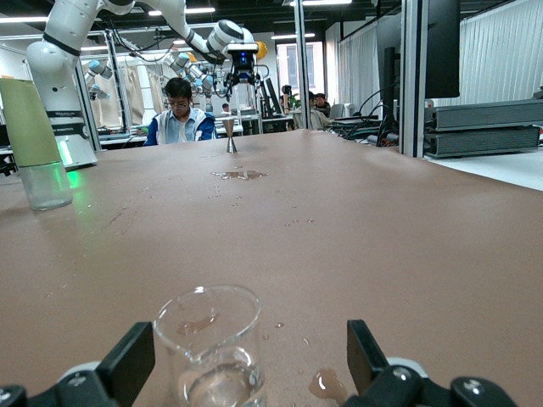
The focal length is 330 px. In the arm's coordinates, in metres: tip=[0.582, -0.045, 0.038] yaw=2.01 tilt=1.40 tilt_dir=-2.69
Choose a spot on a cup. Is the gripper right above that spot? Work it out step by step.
Cup: at (206, 326)
Where the gripper would land: (259, 394)
Error right in the image ~ -0.040 m
Error up in the image ~ 0.061 m
Image right, in the arm's axes = (cos(yaw), sin(yaw)) = (cos(2.01), sin(2.01)) = (-0.425, 0.905)
Image up, in the arm's axes = (-sin(yaw), cos(yaw)) = (-0.905, -0.425)
Move = error right * image right + error up * image up = -0.040 * (-0.425, 0.905) + 0.061 * (-0.905, -0.425) = (-0.038, -0.062) m
New position = tip + move = (0.582, -0.045) + (-0.038, -0.062) = (0.544, -0.107) m
Distance to move = sqrt((-0.038)**2 + (-0.062)**2) = 0.073 m
Lined up (within 0.02 m)? 0.073 >= 0.02, so no
